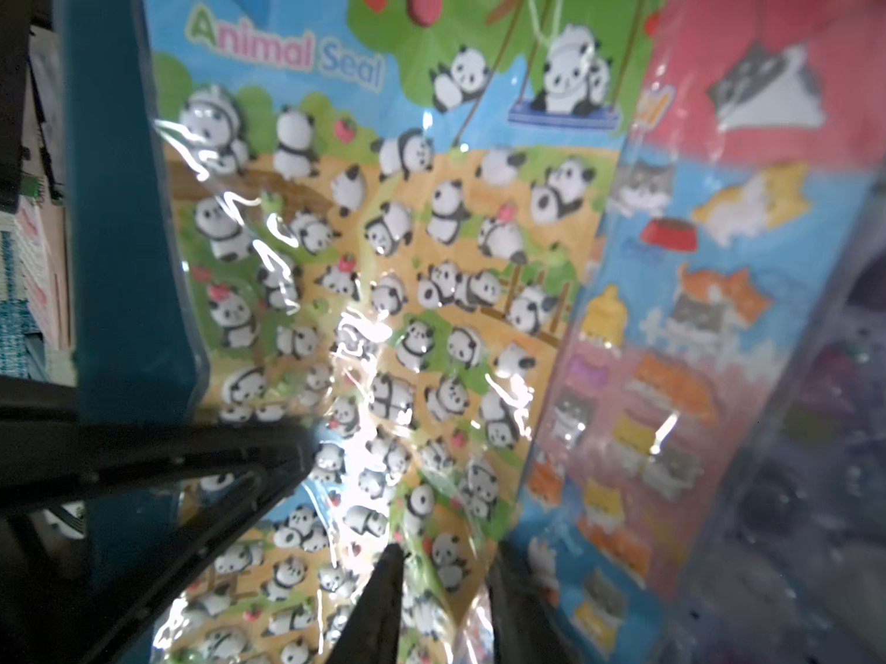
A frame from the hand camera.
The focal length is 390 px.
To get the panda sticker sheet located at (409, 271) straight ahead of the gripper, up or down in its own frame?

up

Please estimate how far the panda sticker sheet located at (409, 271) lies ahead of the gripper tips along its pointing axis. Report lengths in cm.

2.0 cm

